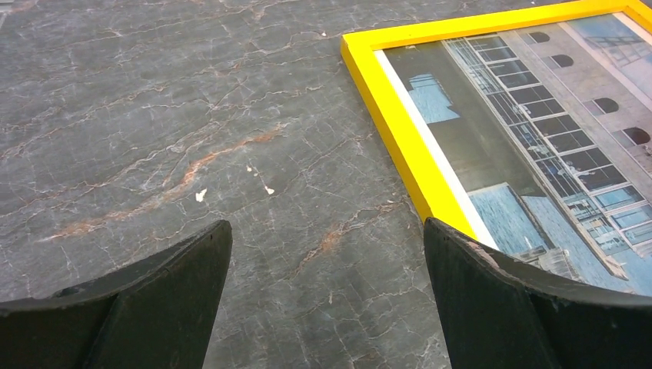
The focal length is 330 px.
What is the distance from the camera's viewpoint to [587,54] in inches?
12.54

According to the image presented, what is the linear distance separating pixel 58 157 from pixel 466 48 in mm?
356

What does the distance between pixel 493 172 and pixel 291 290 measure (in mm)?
164

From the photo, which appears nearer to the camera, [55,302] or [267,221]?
[55,302]

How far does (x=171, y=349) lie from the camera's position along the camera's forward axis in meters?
0.092

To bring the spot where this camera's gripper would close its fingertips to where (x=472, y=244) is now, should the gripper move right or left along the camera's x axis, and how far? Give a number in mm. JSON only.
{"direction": "right", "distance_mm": 49}

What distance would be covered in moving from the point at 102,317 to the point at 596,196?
0.287m

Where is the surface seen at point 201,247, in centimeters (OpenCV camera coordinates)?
(-4.4, 2.1, 11.2)

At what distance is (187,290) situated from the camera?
0.332 ft

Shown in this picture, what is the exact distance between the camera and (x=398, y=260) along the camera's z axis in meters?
0.213

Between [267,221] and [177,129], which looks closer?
[267,221]

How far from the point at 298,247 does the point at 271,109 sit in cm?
12.3

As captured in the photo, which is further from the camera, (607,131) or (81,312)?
(607,131)

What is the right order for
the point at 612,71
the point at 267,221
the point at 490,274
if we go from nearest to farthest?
the point at 490,274
the point at 267,221
the point at 612,71

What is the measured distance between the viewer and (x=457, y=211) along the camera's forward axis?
0.213m

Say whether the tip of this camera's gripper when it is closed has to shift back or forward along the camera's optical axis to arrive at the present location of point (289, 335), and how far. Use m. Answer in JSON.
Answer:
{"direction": "forward", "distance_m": 0.037}

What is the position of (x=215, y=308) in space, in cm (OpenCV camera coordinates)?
(-4.4, 4.7, 12.6)

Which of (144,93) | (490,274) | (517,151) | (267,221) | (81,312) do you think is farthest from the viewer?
(144,93)

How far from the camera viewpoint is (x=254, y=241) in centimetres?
21.5

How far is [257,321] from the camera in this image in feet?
0.623

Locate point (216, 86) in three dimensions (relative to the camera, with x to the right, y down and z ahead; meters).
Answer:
(-0.100, -0.086, 0.287)

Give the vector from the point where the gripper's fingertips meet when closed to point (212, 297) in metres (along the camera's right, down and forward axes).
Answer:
(-0.042, 0.023, -0.026)

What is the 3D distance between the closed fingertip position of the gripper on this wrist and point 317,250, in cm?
6.9

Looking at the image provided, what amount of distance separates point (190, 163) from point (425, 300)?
0.187m

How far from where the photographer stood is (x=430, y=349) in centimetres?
18.6

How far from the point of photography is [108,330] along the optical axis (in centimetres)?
6.6

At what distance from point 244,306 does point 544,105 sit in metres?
0.283
